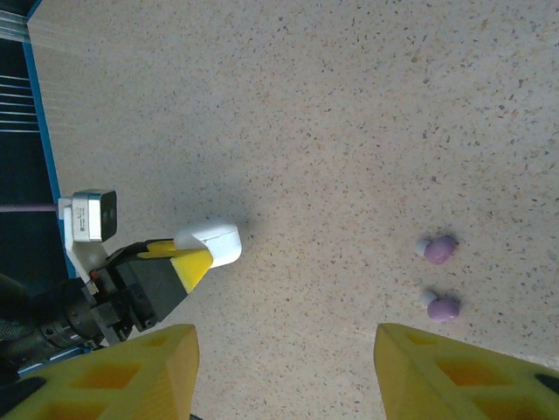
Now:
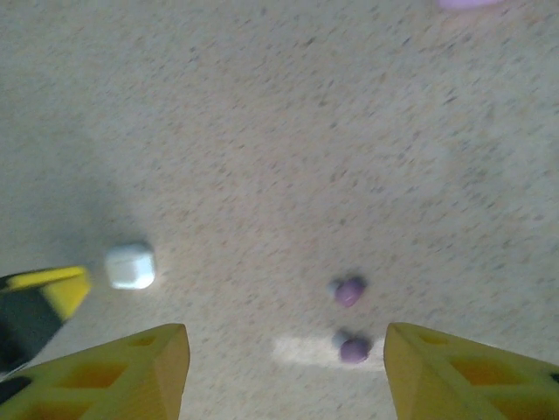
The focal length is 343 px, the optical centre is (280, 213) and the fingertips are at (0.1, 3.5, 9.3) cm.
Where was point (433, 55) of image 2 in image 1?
out of view
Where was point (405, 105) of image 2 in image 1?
[509, 52]
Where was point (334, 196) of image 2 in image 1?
[425, 153]
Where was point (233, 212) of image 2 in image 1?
[319, 174]
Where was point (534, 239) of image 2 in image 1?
out of view
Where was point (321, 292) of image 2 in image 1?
[409, 251]
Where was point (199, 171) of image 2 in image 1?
[285, 137]
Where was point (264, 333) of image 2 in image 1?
[348, 292]
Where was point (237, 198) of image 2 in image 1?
[323, 160]
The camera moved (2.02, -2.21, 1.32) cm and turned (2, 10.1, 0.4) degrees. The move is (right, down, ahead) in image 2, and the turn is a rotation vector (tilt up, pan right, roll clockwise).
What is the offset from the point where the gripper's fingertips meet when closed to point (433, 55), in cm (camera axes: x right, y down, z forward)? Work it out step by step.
In image 1: out of view, so can't triangulate
Estimated depth ≈ 20.2 cm
Right of the camera = (x - centre x) * depth / focal length = (433 - 280) * 20.2 / 343 = 9.0 cm
Down from the camera = (y - centre y) * depth / focal length = (55 - 213) * 20.2 / 343 = -9.3 cm
From the fingertips = (right, down, depth) - fingertips = (9.0, -9.3, 20.2) - (0.1, 3.5, 9.3) = (8.9, -12.8, 10.9) cm
If I closed now, would that point be between the fingertips? no
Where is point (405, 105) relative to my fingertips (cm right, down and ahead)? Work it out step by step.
In image 1: (509, 52)
Lens distortion: small
Corrected for the turn = (509, 52) rotated by (-2, -10.1, -0.4) degrees = (427, 79)
Parallax in y = 79 - 105 = -26 px
Pixels from centre = 79 - 213 = -134 px
Depth = (focal length * move down - pixels from centre * move ahead) / parallax = (343 * (-2.21) - (-134) * 1.32) / (-26) = (-758.03 - (-176.88)) / (-26) = -581.15 / (-26) = 22.4 cm
Right of the camera = (x - centre x) * depth / focal length = (405 - 280) * 22.4 / 343 = 8.2 cm
Down from the camera = (y - centre y) * depth / focal length = (105 - 213) * 22.4 / 343 = -7.1 cm
From the fingertips = (right, down, depth) - fingertips = (8.2, -7.1, 22.4) - (0.1, 3.5, 9.3) = (8.1, -10.6, 13.1) cm
If I closed now, would that point be between the fingertips? no
